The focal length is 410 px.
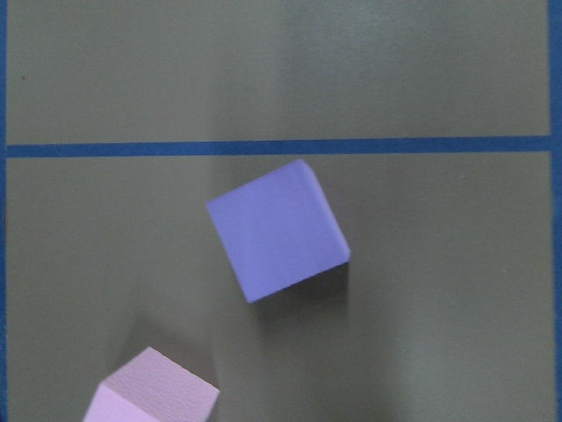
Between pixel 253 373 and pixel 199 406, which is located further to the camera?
pixel 253 373

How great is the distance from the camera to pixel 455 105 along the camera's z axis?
0.871 feet

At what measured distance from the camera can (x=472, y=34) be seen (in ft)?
0.865

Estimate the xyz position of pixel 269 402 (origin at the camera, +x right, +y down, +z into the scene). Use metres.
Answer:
(-0.009, 0.136, 0.287)

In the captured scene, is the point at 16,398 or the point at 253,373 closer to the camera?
the point at 253,373

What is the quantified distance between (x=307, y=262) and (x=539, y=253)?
0.510 feet

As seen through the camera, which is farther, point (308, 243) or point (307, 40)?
point (307, 40)

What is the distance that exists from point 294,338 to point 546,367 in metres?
0.163

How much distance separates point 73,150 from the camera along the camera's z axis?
0.309 m

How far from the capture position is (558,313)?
0.842 feet

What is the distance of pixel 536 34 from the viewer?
25.7 cm

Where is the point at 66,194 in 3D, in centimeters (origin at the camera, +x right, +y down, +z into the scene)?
(-16.5, -1.1, 31.0)

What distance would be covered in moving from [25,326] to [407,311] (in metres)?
0.291

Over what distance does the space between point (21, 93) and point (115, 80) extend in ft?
0.263

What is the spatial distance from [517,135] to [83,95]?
1.010 feet

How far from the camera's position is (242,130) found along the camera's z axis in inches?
11.36

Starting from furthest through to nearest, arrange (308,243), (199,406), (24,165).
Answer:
(24,165) → (199,406) → (308,243)

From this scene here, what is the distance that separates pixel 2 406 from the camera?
1.048 ft

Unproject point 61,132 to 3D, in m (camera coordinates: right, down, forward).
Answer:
(-0.168, -0.059, 0.310)

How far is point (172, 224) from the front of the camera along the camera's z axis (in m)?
0.297

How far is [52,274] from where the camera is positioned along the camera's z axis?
0.313 metres

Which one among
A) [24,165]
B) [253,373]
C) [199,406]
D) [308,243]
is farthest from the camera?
[24,165]

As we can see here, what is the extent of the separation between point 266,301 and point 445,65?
0.200 meters
